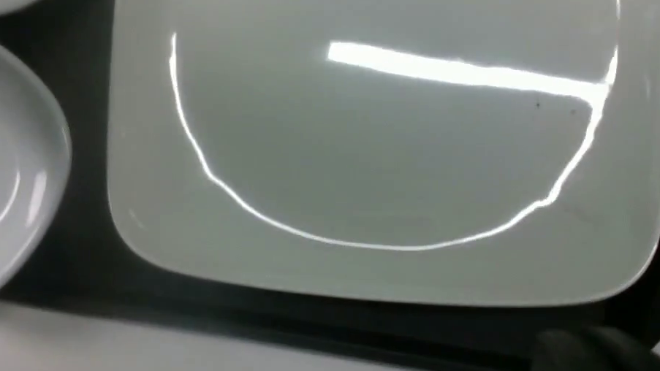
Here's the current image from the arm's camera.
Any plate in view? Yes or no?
Yes.
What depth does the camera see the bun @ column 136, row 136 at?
This image doesn't seem to have a bun in it.
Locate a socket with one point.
I can't answer that: there isn't a socket in the photo.
